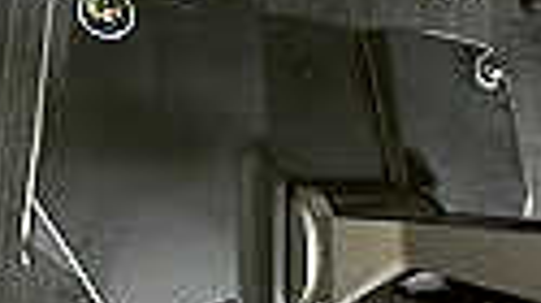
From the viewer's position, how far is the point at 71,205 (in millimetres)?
363

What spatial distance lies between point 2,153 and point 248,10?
0.374 metres

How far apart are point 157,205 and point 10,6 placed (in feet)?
1.361

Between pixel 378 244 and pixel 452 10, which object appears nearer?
pixel 378 244

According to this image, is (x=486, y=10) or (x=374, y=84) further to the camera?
(x=486, y=10)

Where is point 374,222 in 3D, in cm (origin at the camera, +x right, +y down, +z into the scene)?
(7.9, 5.4, 29.2)

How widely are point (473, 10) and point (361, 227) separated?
0.866 metres

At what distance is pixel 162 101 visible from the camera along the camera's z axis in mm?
410

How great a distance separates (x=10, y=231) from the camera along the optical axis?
0.522m

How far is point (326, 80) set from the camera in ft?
1.747

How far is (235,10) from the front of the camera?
467mm

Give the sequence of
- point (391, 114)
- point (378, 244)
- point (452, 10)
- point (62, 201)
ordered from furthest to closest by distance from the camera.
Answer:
point (452, 10) → point (391, 114) → point (62, 201) → point (378, 244)

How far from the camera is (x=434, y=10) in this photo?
2.943 feet

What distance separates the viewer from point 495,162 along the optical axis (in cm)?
55.9

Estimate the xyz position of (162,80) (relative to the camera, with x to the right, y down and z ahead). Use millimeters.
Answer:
(-113, -75, 415)

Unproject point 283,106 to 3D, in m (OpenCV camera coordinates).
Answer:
(0.017, -0.058, 0.495)

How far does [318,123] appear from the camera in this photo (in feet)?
1.654

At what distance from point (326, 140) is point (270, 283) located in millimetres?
204

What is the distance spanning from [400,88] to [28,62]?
1.740ft

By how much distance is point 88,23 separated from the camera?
400mm

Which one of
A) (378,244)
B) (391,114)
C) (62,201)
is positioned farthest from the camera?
(391,114)

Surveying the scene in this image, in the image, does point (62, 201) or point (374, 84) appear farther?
point (374, 84)
